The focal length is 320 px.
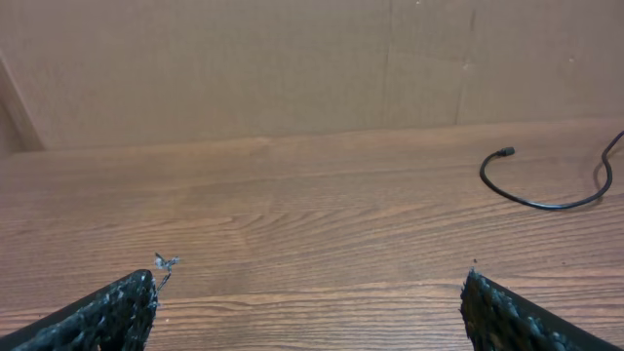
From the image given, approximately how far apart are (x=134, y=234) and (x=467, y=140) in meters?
0.537

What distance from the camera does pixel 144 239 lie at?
1.229 feet

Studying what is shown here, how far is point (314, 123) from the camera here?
0.617 m

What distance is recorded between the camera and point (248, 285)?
1.012 ft

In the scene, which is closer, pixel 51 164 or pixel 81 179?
pixel 81 179

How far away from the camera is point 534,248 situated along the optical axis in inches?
12.92

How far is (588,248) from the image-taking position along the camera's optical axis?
32.4 cm

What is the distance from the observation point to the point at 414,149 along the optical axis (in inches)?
21.20

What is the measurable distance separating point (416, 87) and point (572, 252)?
370 mm

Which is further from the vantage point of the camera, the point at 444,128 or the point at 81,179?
the point at 444,128

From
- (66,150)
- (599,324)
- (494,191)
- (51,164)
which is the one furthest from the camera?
(66,150)

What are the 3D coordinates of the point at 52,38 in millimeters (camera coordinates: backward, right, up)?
(-526, -437, 230)

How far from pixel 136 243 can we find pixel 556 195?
52.4 centimetres

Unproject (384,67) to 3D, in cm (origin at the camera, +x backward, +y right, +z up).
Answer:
(-57.1, 12.9, 19.6)

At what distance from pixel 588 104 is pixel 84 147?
1001 mm

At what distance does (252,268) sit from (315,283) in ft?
0.226

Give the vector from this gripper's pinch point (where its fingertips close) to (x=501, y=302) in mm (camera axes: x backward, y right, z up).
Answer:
(19, 47, 3)

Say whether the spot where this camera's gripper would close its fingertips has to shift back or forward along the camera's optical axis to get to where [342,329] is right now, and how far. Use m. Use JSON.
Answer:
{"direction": "forward", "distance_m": 0.168}

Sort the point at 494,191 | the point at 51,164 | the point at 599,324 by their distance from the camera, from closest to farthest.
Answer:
1. the point at 599,324
2. the point at 494,191
3. the point at 51,164

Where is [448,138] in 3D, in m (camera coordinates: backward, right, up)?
(-0.565, 0.241, 0.066)

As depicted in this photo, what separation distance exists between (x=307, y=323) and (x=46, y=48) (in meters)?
0.622

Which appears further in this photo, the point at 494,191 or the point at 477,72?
the point at 477,72

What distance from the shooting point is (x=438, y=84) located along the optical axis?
1.932ft

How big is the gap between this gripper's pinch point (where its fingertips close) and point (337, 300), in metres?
0.209

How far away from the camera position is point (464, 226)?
364 mm

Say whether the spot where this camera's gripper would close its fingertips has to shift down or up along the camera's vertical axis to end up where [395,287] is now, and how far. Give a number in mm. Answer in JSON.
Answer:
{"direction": "down", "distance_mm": 71}

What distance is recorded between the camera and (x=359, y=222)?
38.0 cm
